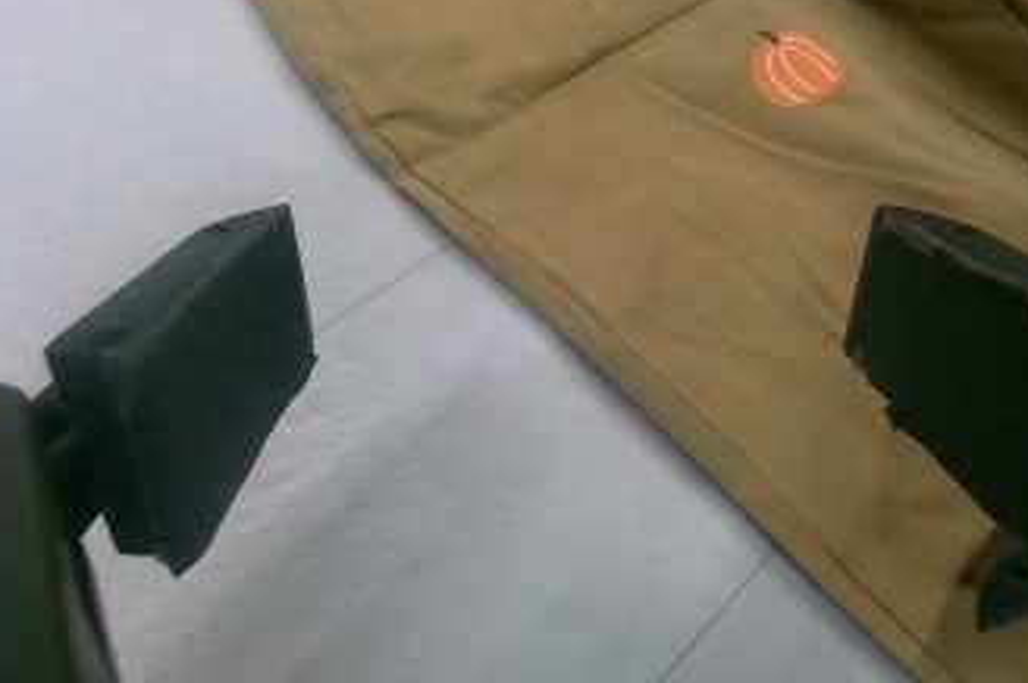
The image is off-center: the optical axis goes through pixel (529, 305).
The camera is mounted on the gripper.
Where is the pumpkin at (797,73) located with respect to the camera? Answer as x, y, z in centimeters, with axes x right, y down, z forward. [7.0, -6.1, 17.6]
